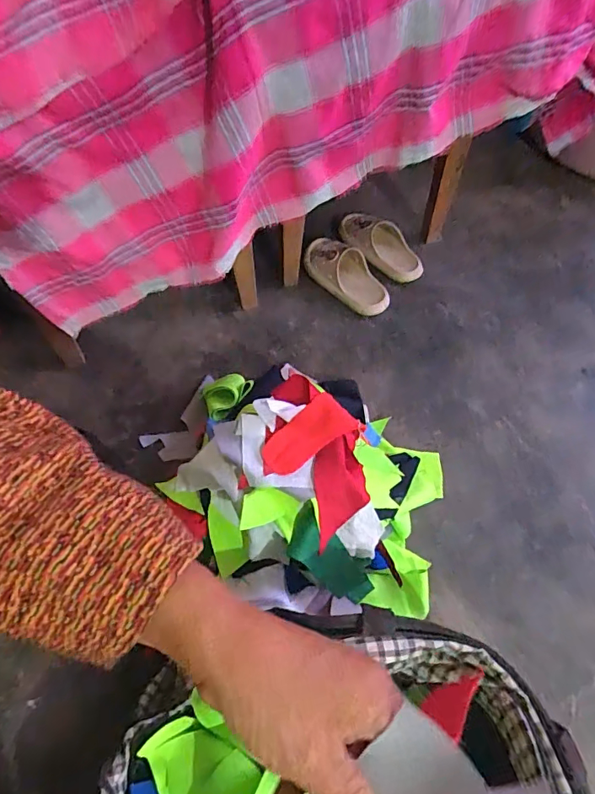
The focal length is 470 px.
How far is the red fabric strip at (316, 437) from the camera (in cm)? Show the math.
Opposite edges: (265, 474), (340, 405)
Actual span across the line of sight ~ 13.3 cm
Apparent span = sqrt((340 - 265)**2 + (474 - 405)**2) = 102 px
Depth = focal length * actual span / apparent span = 470 * 13.3 / 102 = 61.3 cm
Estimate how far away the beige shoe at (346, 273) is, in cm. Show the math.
Opposite edges: (308, 245), (388, 307)
Actual span across the line of sight ~ 20.8 cm
Apparent span = sqrt((388 - 308)**2 + (307 - 245)**2) = 101 px
Depth = focal length * actual span / apparent span = 470 * 20.8 / 101 = 96.8 cm
